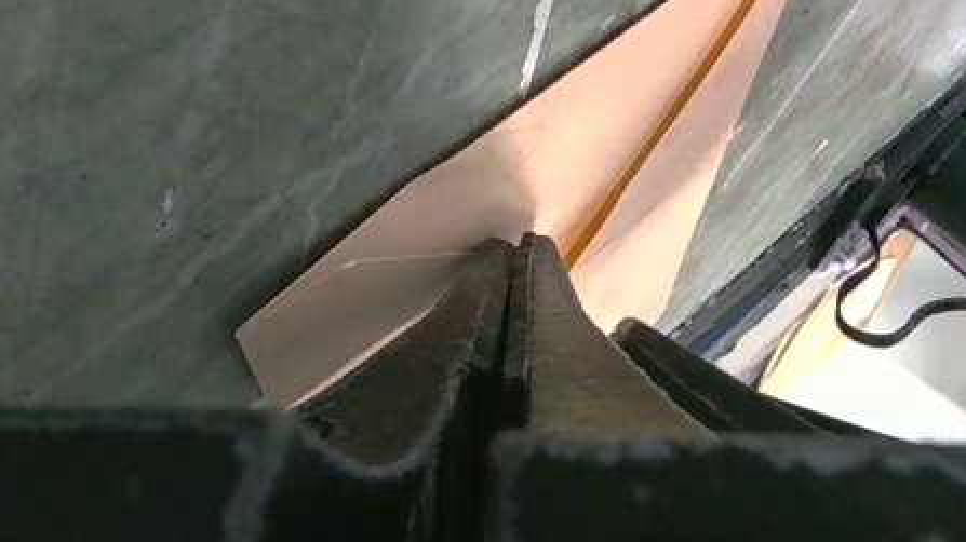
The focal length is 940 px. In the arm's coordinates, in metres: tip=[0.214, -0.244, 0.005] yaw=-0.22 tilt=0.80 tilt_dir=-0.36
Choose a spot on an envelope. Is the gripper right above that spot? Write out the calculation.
Envelope: pixel (610, 124)
Where the gripper would land: (500, 237)
Gap right in the picture ≈ 0.023 m
Gap up in the picture ≈ 0.010 m
Picture right, in the arm's axes = (cos(yaw), sin(yaw)) = (cos(-0.22), sin(-0.22)) = (0.976, -0.218)
Picture up, in the arm's axes = (-sin(yaw), cos(yaw)) = (0.218, 0.976)
Move = gap right × picture right + gap up × picture up = 0.023 × (0.976, -0.218) + 0.010 × (0.218, 0.976) = (0.025, 0.005) m
Goal = tip + move = (0.214, -0.244) + (0.025, 0.005) = (0.239, -0.239) m
Length of the move = √(0.025² + 0.005²) = 0.025 m
Lined up (within 0.02 m)? 0.025 ≥ 0.02, so no
